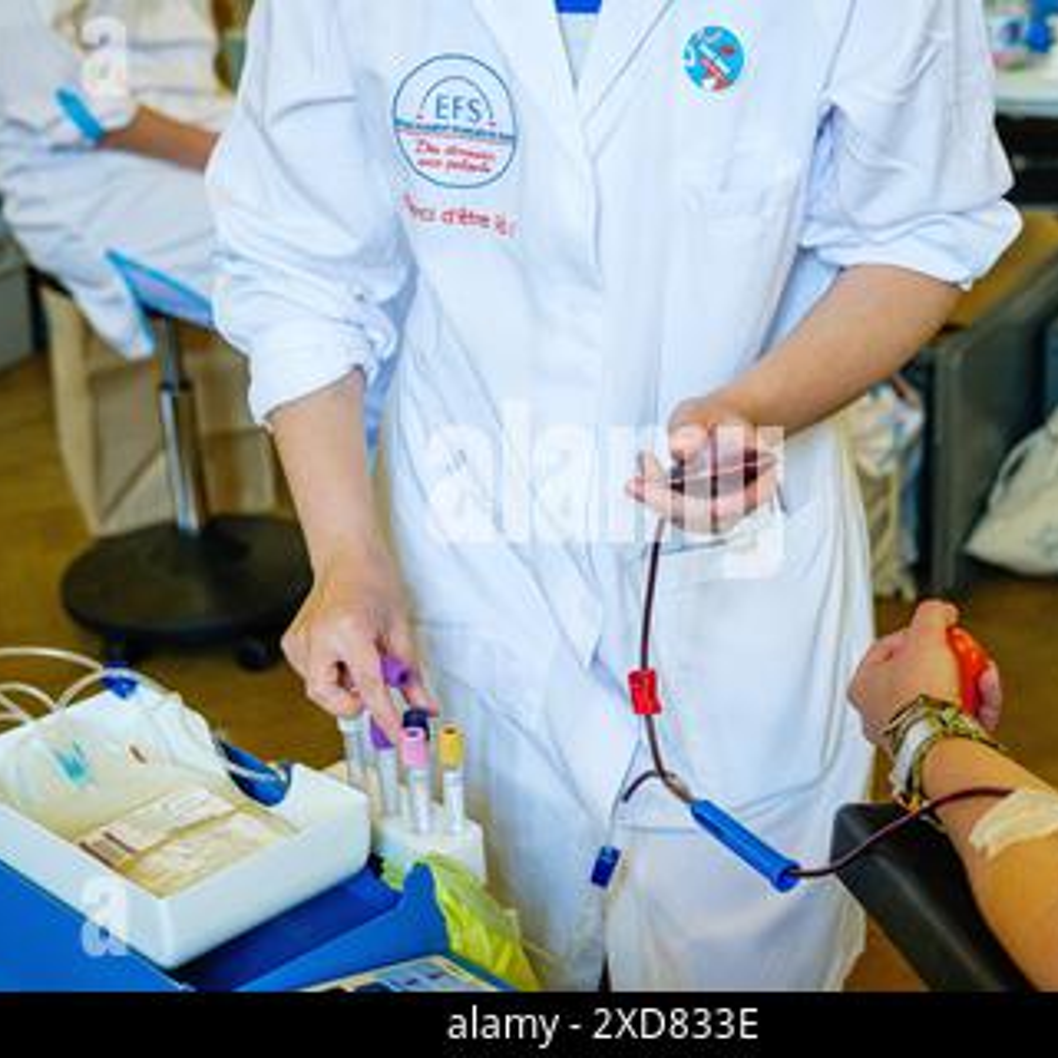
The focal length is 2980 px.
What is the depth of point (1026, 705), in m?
3.631
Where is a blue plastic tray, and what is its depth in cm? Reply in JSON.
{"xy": [259, 957], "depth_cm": 182.3}
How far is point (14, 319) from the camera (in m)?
5.067
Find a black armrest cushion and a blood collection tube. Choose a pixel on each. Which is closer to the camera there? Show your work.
Black armrest cushion: pixel (924, 904), depth ~ 178.2 cm
Blood collection tube: pixel (454, 778), depth ~ 198.8 cm
Compare the depths: 178.2 < 198.8
Answer: black armrest cushion
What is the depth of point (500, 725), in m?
2.310
